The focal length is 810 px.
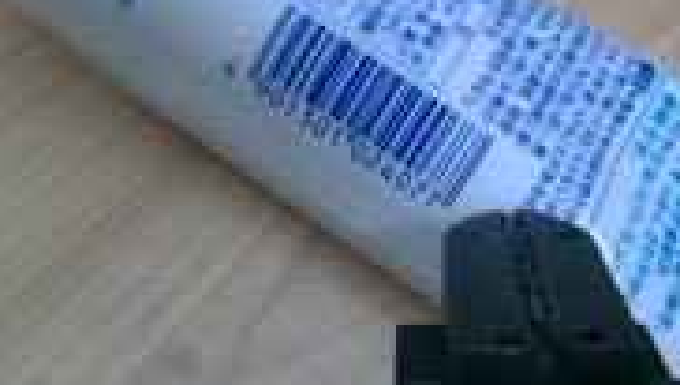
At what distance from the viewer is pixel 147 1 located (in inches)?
4.66

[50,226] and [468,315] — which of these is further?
[50,226]

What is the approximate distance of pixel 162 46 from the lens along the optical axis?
0.120 metres

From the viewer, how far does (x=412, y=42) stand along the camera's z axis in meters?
0.112

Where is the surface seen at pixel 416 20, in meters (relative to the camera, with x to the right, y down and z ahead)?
(0.011, -0.024, 0.113)

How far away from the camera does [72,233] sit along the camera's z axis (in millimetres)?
130

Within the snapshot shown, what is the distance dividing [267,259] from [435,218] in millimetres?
33

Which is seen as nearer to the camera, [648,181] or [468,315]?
[468,315]

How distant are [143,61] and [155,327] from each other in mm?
39

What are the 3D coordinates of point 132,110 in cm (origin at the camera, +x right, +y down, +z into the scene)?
(-3.4, -1.3, 13.9)

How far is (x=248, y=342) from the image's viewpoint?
0.401ft

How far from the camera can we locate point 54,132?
137 mm

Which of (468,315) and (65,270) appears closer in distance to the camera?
(468,315)

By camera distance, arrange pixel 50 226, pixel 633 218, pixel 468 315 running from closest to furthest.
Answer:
1. pixel 468 315
2. pixel 633 218
3. pixel 50 226

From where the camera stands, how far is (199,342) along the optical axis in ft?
0.401

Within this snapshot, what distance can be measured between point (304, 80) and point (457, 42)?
0.022 m

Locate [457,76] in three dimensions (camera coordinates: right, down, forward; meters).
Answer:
(0.016, -0.016, 0.111)

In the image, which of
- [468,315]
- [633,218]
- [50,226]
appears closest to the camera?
[468,315]

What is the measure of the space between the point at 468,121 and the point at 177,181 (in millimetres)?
50

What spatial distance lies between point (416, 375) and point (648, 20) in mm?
95

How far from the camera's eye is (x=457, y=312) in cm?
8.0

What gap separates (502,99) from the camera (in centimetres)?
11.1
